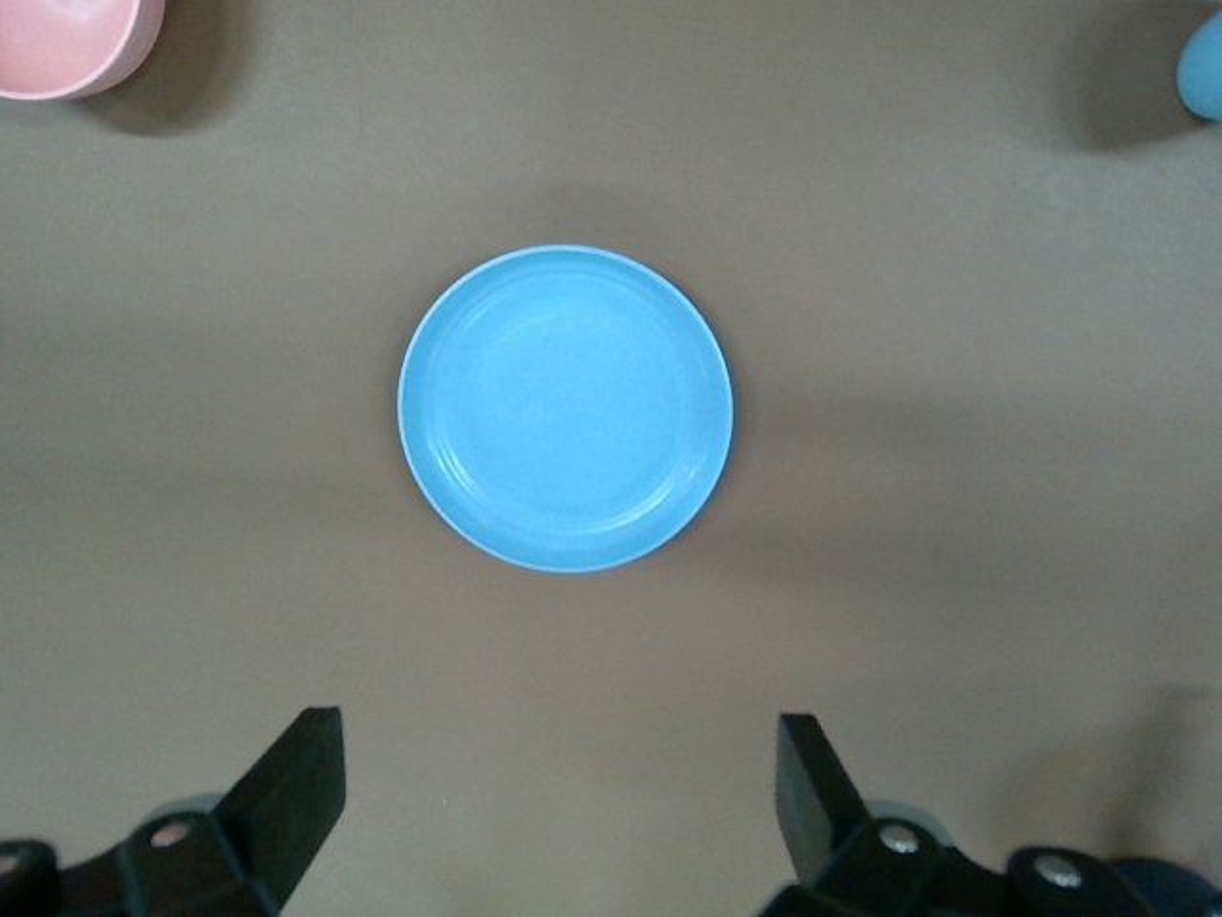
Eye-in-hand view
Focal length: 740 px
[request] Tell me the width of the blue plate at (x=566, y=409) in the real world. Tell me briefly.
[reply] Edge to edge, the blue plate at (x=566, y=409) spans 200 mm.
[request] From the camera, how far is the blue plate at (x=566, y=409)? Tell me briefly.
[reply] Along the camera's viewing axis, the blue plate at (x=566, y=409) is 456 mm out.
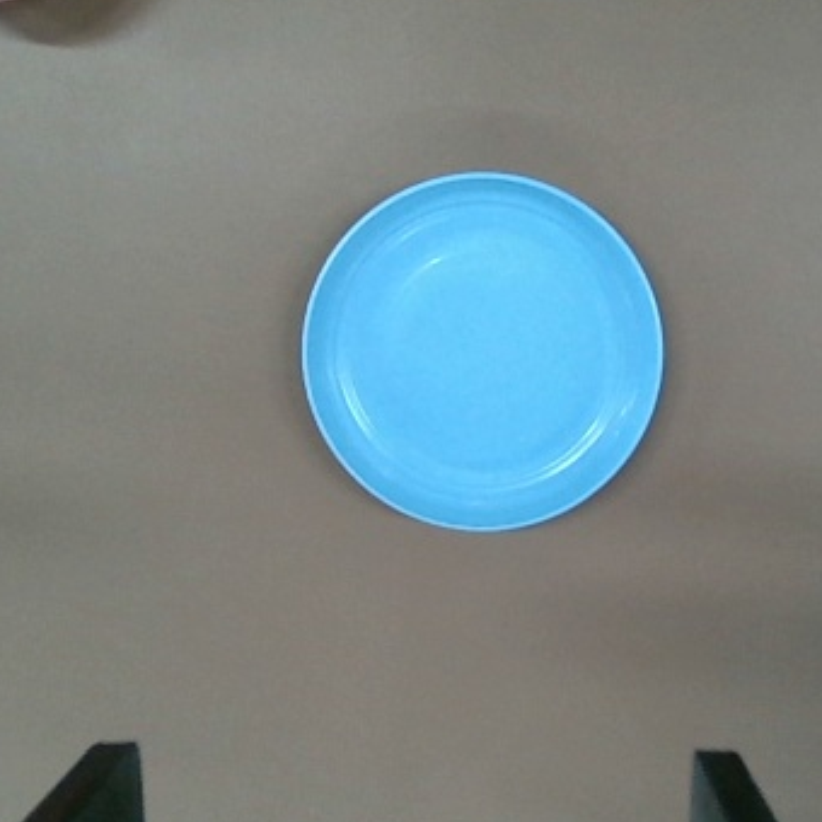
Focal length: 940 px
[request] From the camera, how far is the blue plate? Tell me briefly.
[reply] Along the camera's viewing axis, the blue plate is 531 mm out.
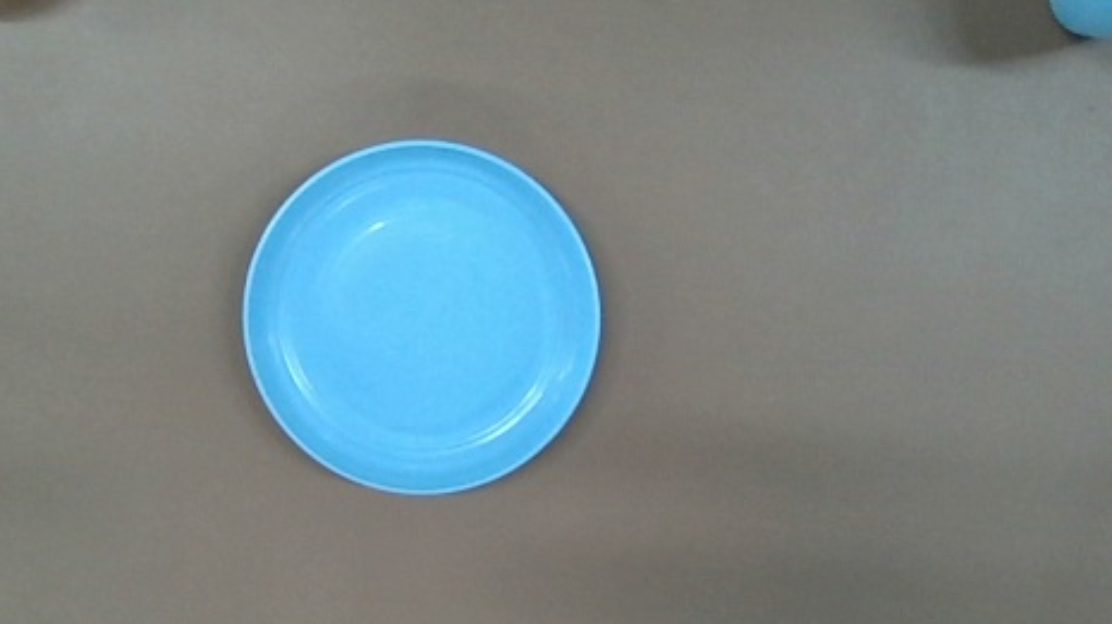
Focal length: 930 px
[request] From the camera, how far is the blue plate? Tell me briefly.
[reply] Along the camera's viewing axis, the blue plate is 532 mm out.
